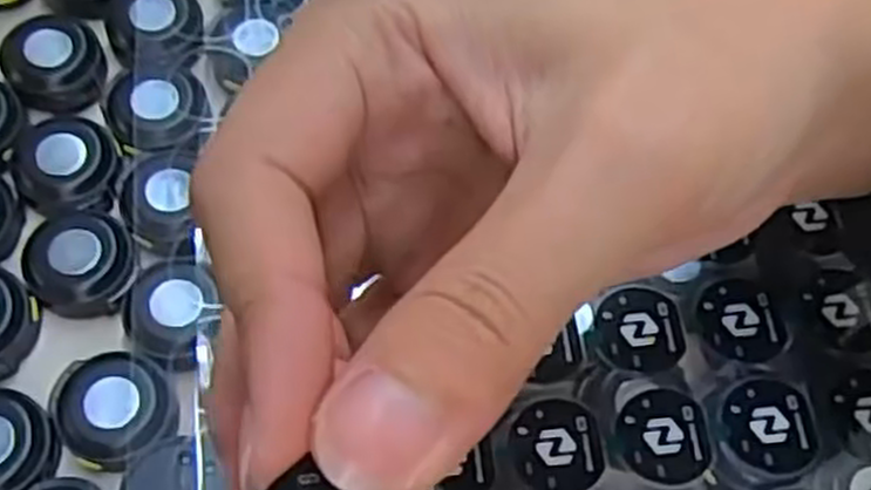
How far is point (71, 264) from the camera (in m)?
0.252
